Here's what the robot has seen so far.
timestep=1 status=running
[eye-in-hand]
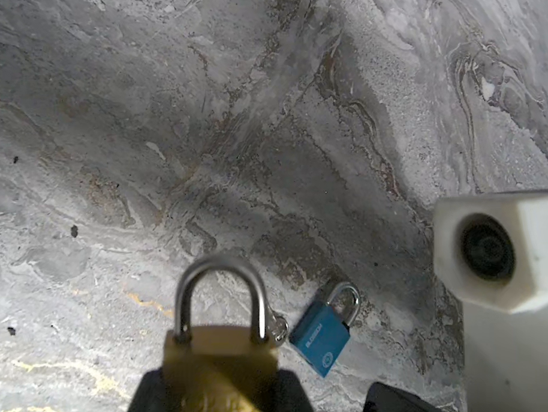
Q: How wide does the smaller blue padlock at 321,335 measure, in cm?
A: ~3.7 cm
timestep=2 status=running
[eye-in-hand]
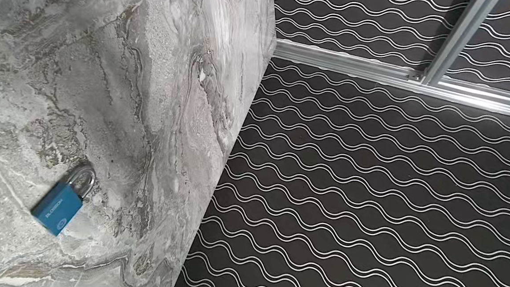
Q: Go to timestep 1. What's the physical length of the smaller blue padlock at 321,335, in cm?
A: ~6.4 cm
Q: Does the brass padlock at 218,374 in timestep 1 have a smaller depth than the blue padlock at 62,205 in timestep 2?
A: yes
